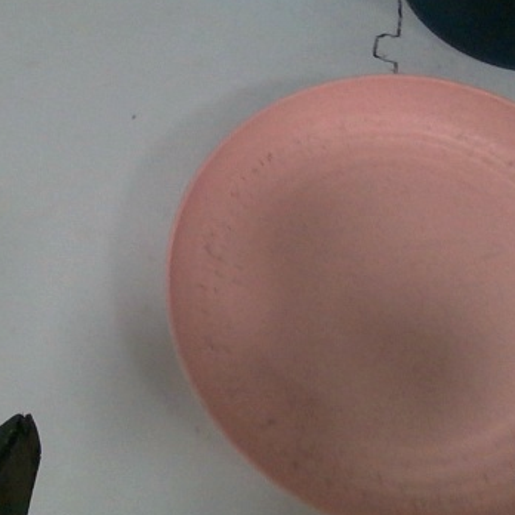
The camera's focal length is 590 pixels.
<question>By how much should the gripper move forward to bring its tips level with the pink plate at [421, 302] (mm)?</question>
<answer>about 170 mm</answer>
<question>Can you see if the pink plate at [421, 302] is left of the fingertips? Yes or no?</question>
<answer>no</answer>
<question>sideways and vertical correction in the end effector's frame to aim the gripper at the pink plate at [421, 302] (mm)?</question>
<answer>93 mm right, then 77 mm down</answer>
